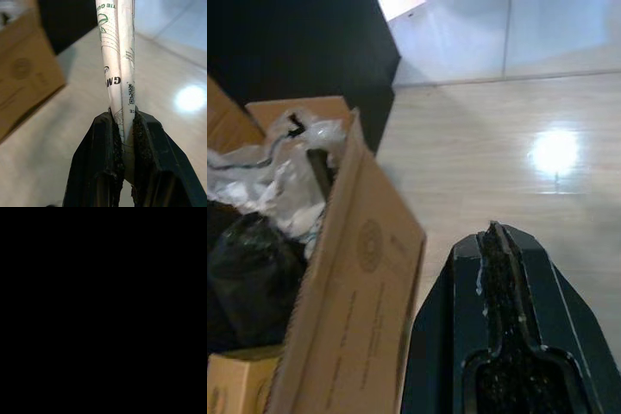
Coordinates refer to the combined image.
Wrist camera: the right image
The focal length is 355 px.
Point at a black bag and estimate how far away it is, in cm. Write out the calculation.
Location: (250, 275)
Edges: (234, 332), (269, 223)
Size in the image = √((269 - 234)² + (332 - 223)²) = 114 px
Real size ≈ 13.9 cm
Distance = focal length × real size / size in the image = 355 × 13.9 / 114 = 43.3 cm
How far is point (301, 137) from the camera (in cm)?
41.7
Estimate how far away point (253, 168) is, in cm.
43.2
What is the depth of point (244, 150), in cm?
45.7
